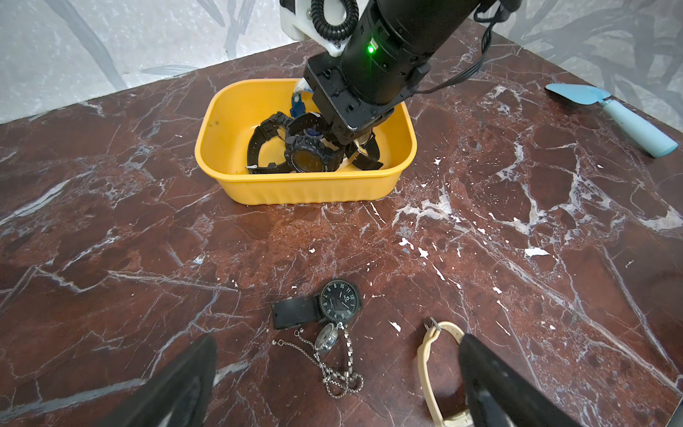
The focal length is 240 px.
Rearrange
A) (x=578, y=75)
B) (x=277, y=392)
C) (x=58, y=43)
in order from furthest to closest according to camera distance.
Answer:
(x=578, y=75)
(x=58, y=43)
(x=277, y=392)

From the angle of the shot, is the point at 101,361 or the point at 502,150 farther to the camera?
the point at 502,150

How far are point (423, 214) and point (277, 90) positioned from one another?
9.93 inches

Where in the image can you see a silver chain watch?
(326,338)

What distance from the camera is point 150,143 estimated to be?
349 millimetres

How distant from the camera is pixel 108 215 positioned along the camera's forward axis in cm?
28.6

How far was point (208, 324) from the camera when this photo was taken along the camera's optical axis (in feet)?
0.76

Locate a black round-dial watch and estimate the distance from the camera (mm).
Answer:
[340,299], 237 mm

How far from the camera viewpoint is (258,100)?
33.8 centimetres

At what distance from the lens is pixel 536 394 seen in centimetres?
6.6

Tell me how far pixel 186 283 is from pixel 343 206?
0.621 feet

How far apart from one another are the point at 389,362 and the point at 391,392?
2.2cm

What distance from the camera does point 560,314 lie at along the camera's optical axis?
245 millimetres

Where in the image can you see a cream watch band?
(424, 364)

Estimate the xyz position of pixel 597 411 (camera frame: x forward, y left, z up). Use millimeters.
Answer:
(204, -220, -160)

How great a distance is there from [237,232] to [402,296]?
0.20 meters

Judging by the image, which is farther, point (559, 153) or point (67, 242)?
point (559, 153)

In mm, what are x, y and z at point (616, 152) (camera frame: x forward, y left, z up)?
(370, -428, 86)

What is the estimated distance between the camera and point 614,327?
0.24 m

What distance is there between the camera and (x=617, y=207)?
317 millimetres
